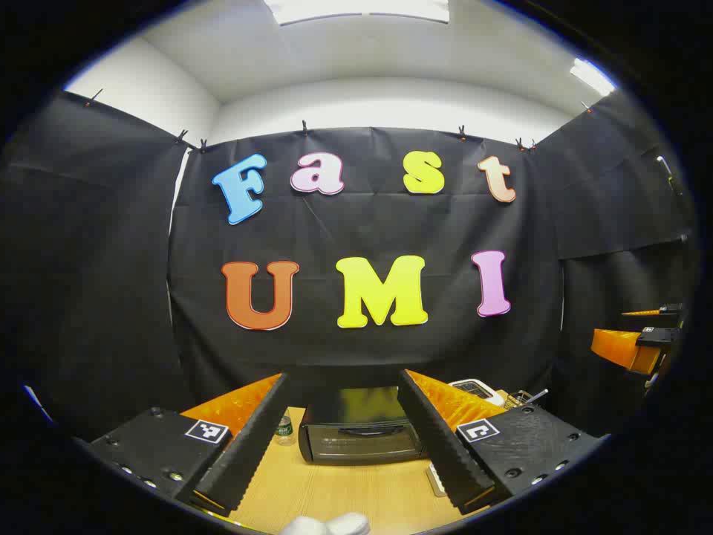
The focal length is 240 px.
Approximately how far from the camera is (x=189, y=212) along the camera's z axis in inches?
32.97

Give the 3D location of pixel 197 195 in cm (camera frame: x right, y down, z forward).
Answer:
(-72.7, -38.7, 86.9)

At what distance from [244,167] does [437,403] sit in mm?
1169

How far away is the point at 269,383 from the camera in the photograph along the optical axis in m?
0.122

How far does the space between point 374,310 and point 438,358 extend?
1.108ft

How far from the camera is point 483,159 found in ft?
3.254

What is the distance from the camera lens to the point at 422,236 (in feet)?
3.079

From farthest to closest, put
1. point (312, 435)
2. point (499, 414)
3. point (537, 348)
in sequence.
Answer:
point (537, 348) > point (312, 435) > point (499, 414)

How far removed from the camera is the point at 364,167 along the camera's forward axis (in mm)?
962

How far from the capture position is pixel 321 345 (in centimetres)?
83.3

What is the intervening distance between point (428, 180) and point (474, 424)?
107.5 cm

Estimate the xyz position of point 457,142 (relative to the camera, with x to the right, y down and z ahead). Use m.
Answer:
(0.548, -0.759, 1.018)

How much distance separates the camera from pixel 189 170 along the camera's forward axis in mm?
868

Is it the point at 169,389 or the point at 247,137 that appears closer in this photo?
the point at 169,389

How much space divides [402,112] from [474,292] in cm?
112.7

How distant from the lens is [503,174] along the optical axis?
97.1 centimetres

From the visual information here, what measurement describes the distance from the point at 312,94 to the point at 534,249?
1.565m

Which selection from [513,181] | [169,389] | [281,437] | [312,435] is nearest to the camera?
[312,435]

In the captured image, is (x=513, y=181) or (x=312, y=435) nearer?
(x=312, y=435)

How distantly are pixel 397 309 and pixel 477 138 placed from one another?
3.763 feet

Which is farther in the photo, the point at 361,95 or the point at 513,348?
the point at 361,95

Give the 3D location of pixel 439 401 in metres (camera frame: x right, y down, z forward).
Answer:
(0.044, 0.078, 0.099)

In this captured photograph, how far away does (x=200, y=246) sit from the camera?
32.96 inches
